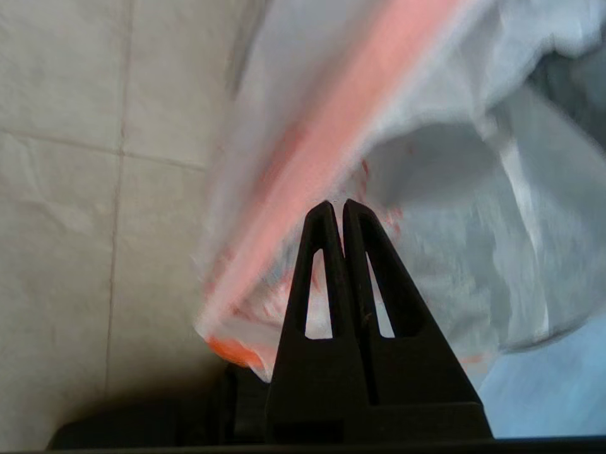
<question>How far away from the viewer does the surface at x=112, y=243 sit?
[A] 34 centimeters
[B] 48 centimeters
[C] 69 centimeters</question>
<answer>B</answer>
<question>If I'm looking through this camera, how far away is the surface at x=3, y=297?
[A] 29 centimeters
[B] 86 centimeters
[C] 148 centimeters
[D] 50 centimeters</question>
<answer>D</answer>
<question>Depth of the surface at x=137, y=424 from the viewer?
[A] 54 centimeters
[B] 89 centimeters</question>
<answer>A</answer>
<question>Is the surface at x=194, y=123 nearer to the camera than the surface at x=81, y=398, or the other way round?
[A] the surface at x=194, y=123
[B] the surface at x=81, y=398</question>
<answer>A</answer>
